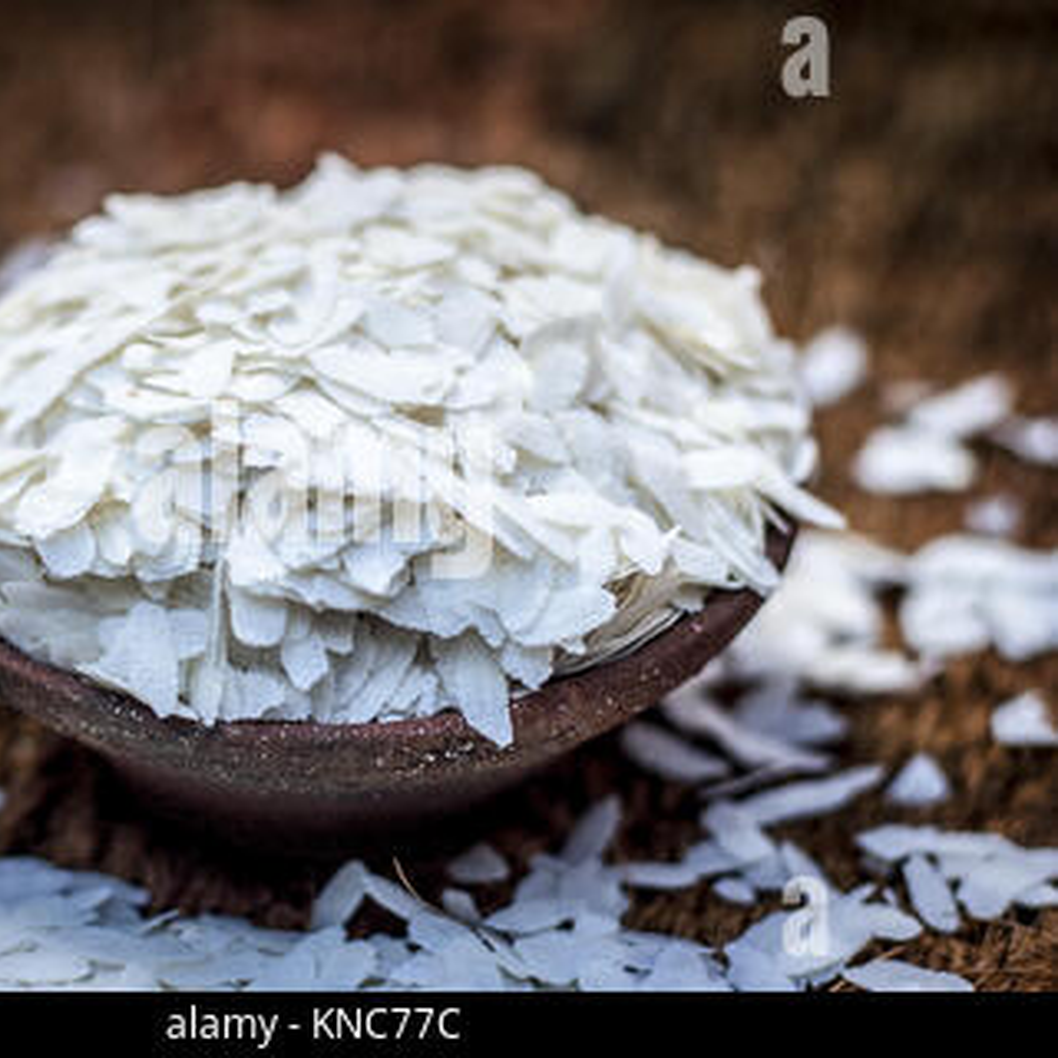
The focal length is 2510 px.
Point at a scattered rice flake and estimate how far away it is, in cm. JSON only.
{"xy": [811, 795], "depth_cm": 21.5}
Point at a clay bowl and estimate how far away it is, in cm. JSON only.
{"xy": [328, 758], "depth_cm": 18.2}
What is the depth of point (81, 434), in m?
0.190
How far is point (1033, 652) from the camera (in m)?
0.230
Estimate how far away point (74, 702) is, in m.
0.185
